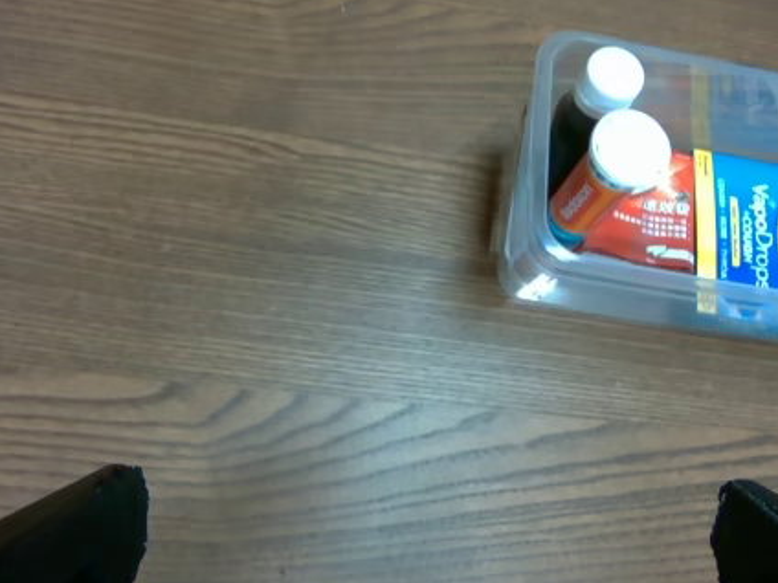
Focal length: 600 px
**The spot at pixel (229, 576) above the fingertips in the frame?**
No

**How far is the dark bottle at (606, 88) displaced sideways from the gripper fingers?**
8.6 cm right

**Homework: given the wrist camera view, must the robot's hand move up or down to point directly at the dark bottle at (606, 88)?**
Up

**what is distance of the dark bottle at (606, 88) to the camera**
28.5 cm

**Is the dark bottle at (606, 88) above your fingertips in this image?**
Yes

